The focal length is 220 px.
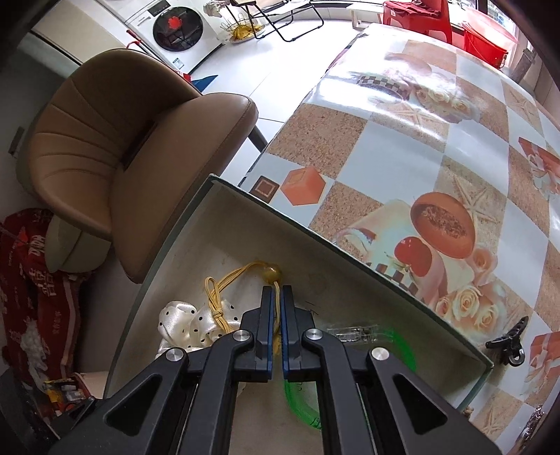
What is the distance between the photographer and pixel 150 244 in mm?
377

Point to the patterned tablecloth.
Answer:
[455, 140]

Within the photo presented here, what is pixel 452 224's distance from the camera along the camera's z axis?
10.5 cm

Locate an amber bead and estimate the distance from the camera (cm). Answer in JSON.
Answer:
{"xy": [271, 273], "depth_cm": 13.0}

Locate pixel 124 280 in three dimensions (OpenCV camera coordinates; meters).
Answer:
(-0.902, 0.250, 1.052)

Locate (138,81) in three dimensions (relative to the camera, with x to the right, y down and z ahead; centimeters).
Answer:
(-38.9, -45.2, 39.6)

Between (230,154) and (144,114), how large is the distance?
0.413 m

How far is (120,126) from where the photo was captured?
505 mm

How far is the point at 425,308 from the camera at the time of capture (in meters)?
0.078

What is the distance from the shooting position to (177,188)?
38.2 cm

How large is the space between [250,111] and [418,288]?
431 millimetres

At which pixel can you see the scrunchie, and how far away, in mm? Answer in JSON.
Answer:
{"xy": [189, 322], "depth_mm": 125}

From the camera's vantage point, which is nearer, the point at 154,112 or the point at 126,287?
the point at 154,112

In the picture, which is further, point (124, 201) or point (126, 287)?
point (126, 287)

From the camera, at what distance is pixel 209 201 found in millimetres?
146

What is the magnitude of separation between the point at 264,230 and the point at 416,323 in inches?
4.42

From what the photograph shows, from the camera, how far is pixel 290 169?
0.156m

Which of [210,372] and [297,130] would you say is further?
[297,130]

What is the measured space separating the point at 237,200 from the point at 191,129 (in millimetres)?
385

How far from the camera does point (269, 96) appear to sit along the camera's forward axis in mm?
988
